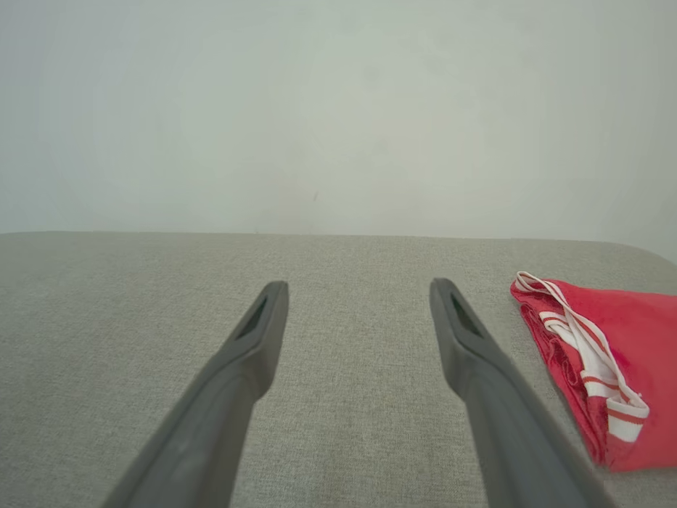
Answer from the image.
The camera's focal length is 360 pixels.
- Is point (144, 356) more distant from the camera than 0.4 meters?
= No.
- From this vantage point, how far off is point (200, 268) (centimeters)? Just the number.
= 39.9
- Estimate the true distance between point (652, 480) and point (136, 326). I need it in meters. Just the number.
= 0.380
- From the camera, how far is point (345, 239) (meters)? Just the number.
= 0.471
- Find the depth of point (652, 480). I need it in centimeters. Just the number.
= 16.3
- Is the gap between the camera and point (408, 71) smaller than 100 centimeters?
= Yes.
